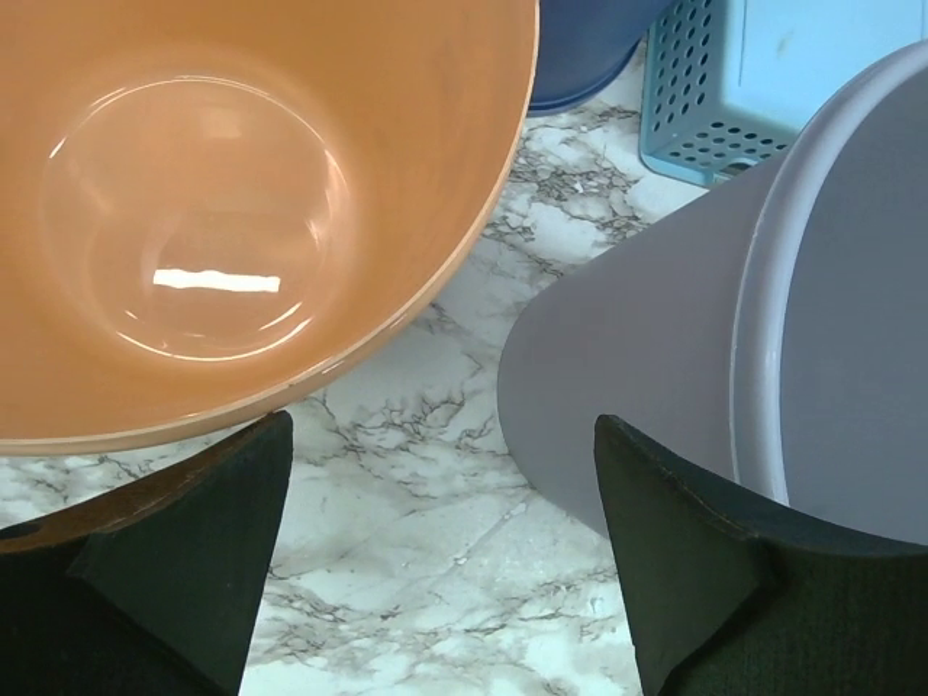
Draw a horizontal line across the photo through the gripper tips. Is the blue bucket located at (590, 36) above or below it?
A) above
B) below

A

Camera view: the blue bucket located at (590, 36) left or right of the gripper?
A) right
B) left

A

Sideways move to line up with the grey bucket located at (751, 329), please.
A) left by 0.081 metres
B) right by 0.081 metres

B

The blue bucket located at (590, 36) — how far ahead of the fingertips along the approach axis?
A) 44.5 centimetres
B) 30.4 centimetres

B

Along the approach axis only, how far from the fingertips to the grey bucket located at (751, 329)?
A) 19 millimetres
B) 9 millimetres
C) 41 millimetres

A

